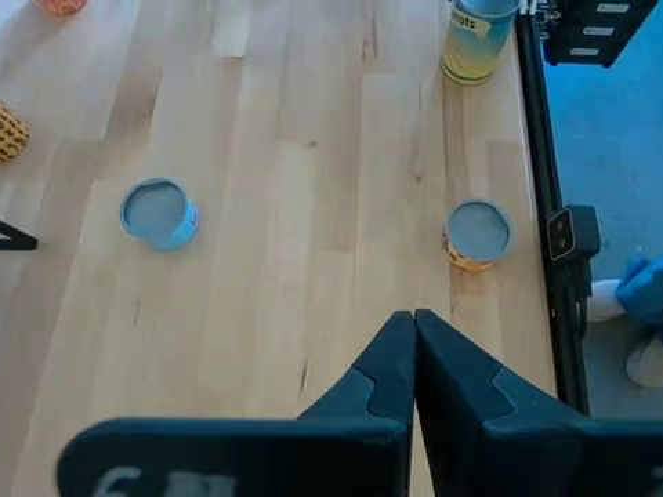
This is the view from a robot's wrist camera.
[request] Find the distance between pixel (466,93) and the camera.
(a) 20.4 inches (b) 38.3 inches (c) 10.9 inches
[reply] (a) 20.4 inches
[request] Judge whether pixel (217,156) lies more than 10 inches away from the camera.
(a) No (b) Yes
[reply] (b) Yes
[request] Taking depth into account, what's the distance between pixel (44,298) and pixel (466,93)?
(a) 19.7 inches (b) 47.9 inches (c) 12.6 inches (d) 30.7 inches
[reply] (a) 19.7 inches
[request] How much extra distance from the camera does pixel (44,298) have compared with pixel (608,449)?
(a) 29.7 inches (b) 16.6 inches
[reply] (b) 16.6 inches
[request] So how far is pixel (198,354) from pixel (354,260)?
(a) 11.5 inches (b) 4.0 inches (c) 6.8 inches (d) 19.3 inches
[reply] (c) 6.8 inches
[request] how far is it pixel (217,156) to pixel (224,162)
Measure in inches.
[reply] 0.4 inches.
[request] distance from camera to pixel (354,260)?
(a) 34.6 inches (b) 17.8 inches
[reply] (b) 17.8 inches
